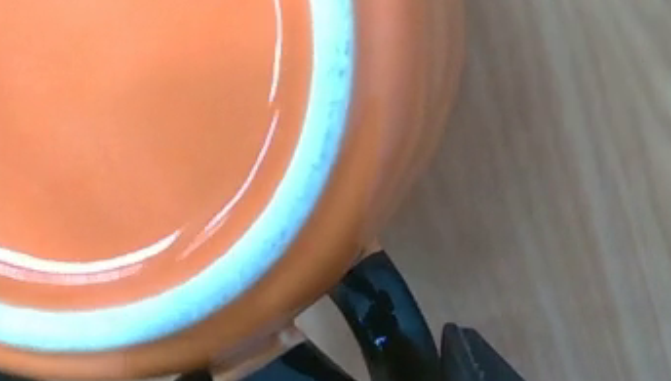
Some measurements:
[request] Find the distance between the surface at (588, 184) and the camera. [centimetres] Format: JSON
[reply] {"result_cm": 16.6}
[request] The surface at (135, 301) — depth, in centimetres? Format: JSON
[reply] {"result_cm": 9.2}
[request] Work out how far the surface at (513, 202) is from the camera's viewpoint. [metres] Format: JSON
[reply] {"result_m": 0.169}
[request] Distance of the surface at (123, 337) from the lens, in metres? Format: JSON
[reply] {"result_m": 0.092}
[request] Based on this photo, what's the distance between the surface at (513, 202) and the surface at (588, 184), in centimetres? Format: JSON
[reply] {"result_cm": 1.5}
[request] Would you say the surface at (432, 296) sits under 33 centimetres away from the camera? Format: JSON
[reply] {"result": true}
